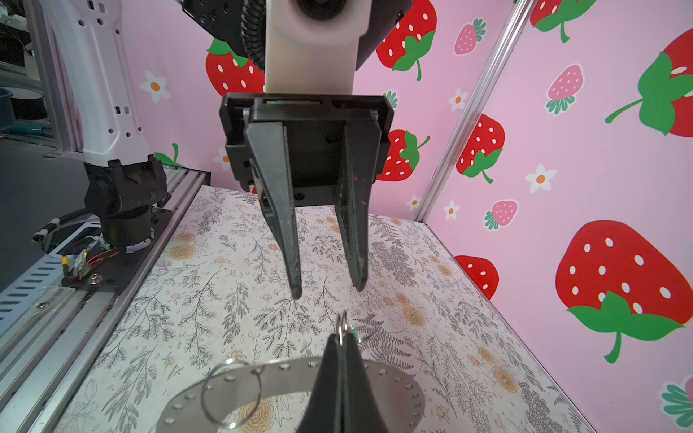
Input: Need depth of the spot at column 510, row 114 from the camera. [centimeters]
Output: 65.0
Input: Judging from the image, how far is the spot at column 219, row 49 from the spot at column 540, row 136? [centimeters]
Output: 78.2
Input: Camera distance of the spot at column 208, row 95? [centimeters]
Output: 61.0
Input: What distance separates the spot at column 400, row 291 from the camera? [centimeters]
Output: 52.8
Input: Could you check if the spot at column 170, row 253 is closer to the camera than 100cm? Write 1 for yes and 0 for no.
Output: 1
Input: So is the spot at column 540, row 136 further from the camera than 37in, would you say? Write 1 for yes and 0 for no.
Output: 0
